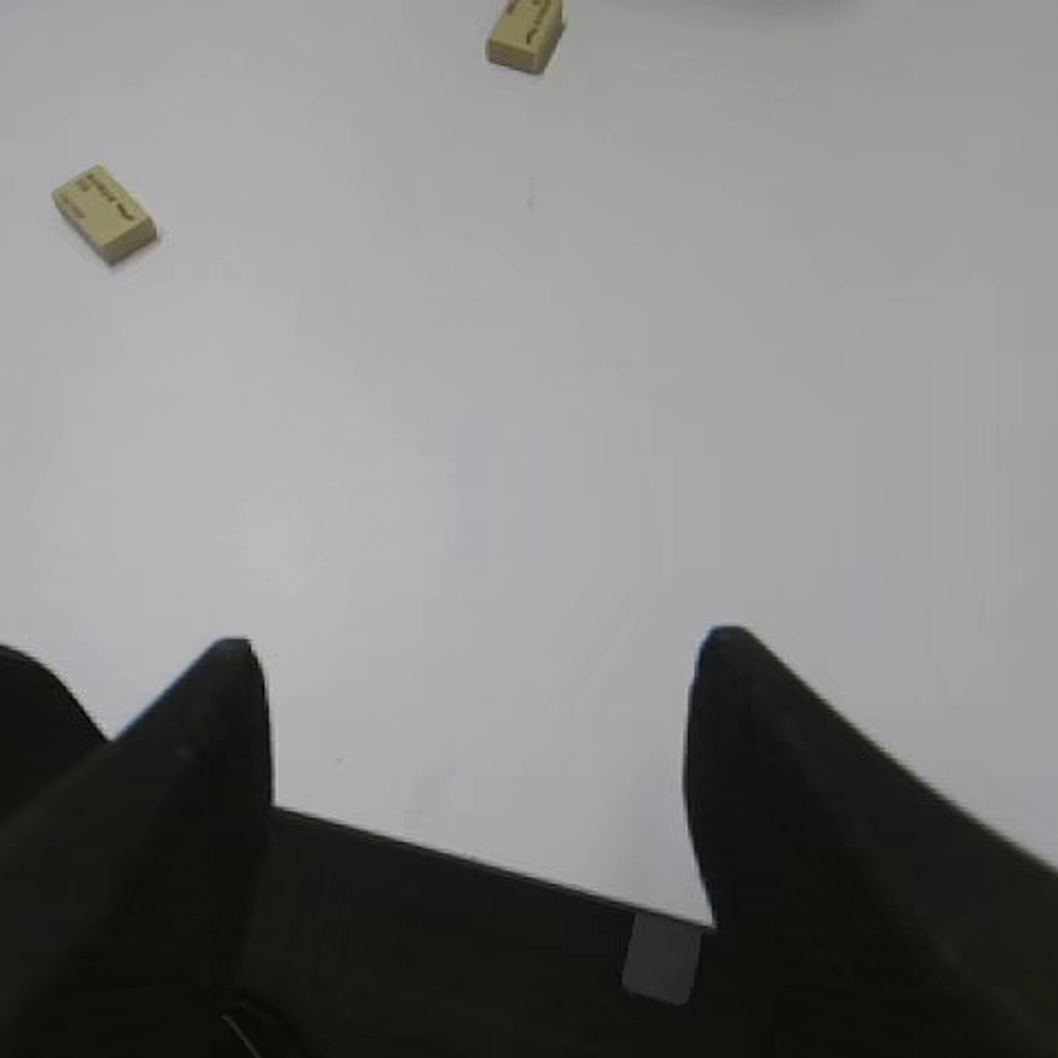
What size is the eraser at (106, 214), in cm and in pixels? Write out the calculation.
Real span ≈ 3.3 cm
Opposite edges: (75, 179), (136, 248)
Span in pixels = √((136 − 75)² + (248 − 179)²) = 92 px
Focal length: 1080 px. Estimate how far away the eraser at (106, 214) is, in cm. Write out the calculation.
Depth = focal length × real span / span in pixels = 1080 × 3.3 / 92 = 38.7 cm
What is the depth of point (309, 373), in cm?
36.7
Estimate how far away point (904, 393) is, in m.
0.371
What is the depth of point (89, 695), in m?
0.318
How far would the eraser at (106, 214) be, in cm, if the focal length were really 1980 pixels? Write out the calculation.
Depth = focal length × real span / span in pixels = 1980 × 3.3 / 92 = 71.0 cm
